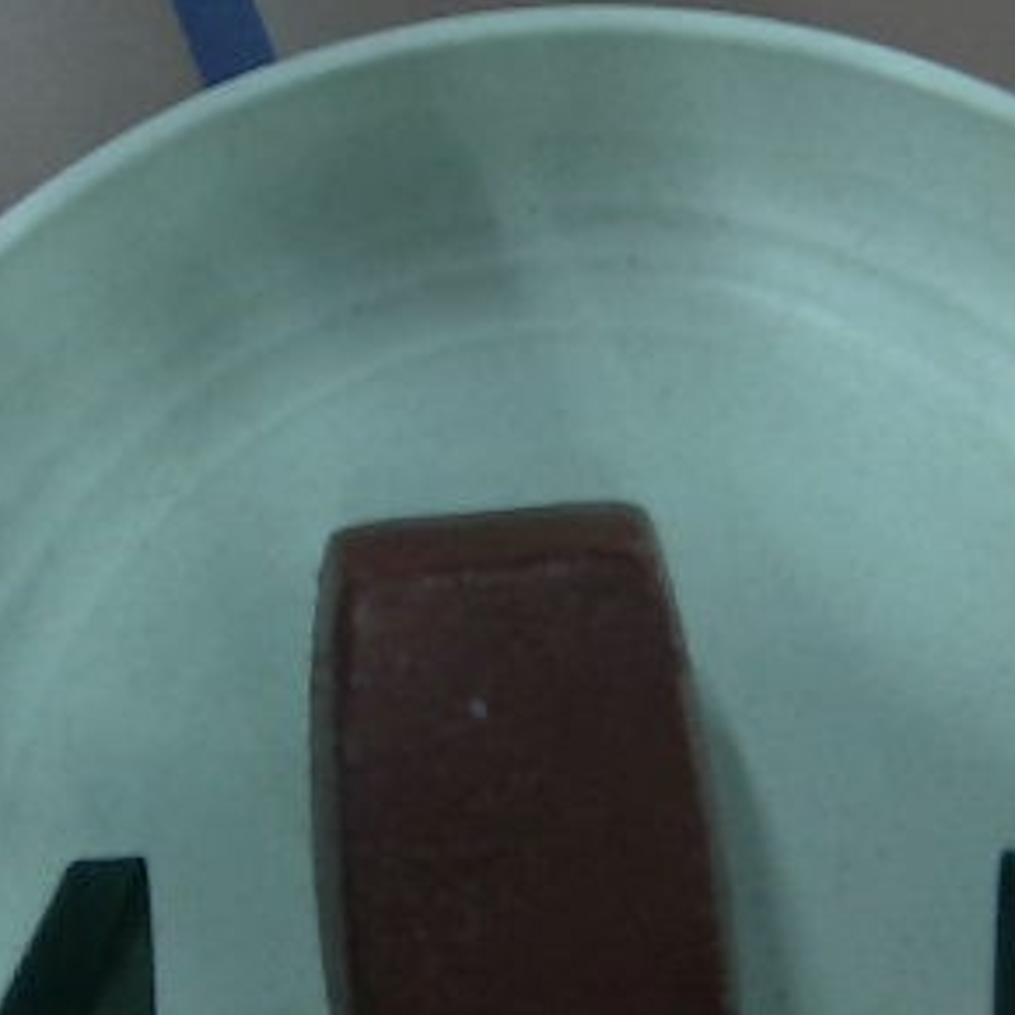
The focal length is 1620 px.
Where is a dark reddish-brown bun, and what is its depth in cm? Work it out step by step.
Pixel: (526, 813)
Edge pixels: (321, 875), (709, 823)
Apparent span = √((709 − 321)² + (875 − 823)²) = 391 px
True span ≈ 3.4 cm
Depth = focal length × true span / apparent span = 1620 × 3.4 / 391 = 14.1 cm
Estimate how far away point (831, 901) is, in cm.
17.7
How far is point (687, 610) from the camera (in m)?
0.185
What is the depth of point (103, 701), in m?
0.177
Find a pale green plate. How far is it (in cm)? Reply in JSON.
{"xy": [887, 400], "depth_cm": 19.1}
